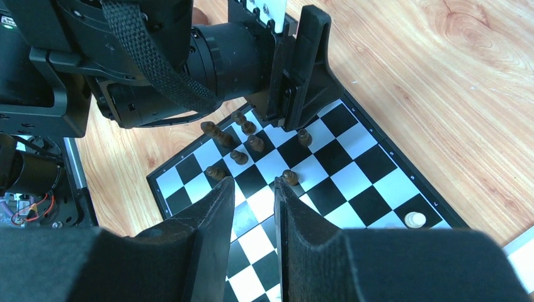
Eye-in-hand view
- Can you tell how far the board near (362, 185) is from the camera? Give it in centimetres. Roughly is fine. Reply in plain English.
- It's 29 centimeters away.
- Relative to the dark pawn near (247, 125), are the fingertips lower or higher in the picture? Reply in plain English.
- The fingertips are lower in the picture.
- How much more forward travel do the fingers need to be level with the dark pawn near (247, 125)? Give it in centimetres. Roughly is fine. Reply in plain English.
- 15 centimeters along the approach axis.
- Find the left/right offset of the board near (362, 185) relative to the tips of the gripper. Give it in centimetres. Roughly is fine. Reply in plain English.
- Should be 11 centimeters right.
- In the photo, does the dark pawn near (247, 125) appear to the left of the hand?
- Yes
